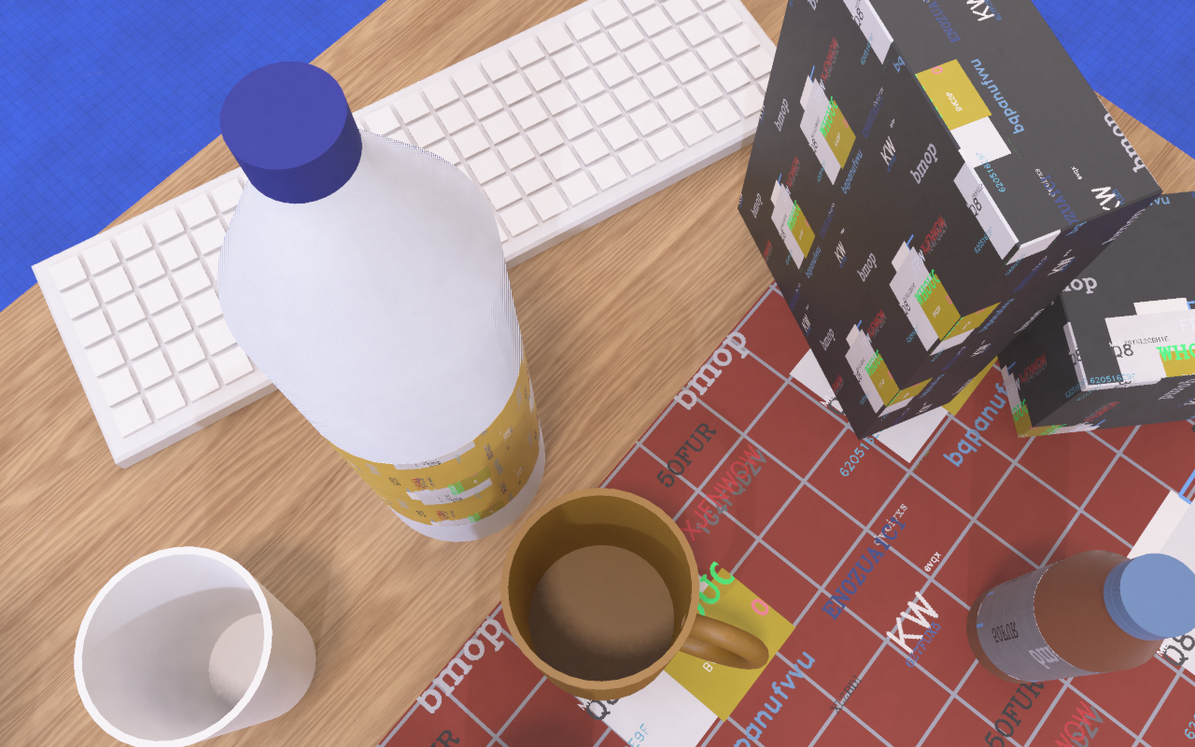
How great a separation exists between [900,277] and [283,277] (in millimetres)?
252

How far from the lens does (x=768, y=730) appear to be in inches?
19.06

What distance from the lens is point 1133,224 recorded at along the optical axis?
0.48m

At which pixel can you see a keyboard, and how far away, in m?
(493,113), 0.585 m

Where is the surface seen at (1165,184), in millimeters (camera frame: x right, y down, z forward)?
(327, -109, 583)

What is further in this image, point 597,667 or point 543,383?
point 543,383

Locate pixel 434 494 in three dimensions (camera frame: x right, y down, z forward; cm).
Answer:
(-6.7, 5.0, 41.8)

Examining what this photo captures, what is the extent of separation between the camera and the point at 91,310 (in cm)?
54.5

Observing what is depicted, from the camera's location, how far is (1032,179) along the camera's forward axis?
0.33m

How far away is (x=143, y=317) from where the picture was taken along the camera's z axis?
54.3cm

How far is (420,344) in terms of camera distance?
29.3 cm

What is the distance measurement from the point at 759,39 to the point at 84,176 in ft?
3.95

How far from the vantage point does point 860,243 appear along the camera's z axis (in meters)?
0.44

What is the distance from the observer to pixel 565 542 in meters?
0.48

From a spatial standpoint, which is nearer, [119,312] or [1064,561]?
[1064,561]

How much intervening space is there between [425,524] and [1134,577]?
0.30 metres

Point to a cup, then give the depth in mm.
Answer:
[189, 651], 475 mm

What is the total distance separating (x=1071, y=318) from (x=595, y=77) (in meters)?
0.29

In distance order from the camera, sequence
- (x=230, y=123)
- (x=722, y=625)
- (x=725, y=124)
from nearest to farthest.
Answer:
1. (x=230, y=123)
2. (x=722, y=625)
3. (x=725, y=124)
